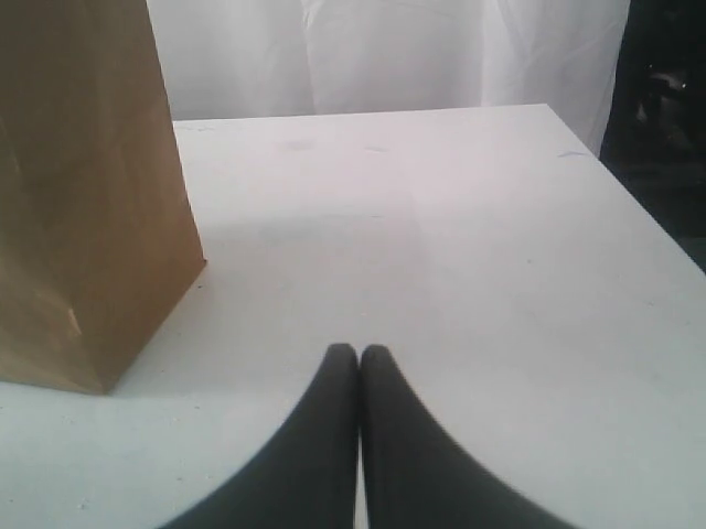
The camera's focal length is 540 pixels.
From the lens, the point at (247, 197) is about 547 millimeters away.
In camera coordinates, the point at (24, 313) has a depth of 305 millimeters.
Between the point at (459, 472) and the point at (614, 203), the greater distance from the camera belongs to the point at (614, 203).
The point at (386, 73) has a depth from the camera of 786 millimeters.
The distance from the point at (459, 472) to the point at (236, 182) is 533 millimeters.
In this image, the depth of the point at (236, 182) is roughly 576 millimeters.
